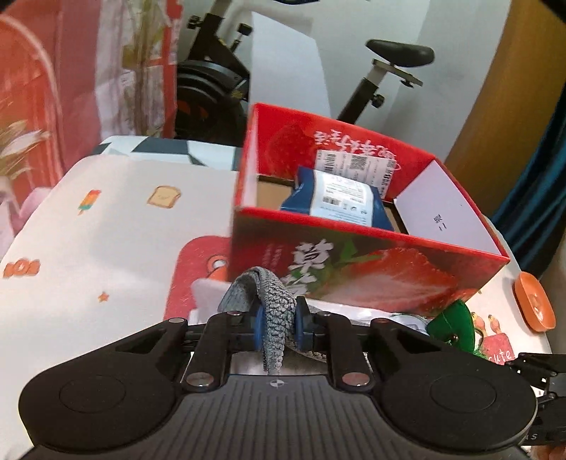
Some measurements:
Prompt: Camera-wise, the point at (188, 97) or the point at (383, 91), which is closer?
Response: The point at (188, 97).

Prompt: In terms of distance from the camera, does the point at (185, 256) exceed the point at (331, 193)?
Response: No.

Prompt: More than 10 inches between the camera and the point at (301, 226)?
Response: No.

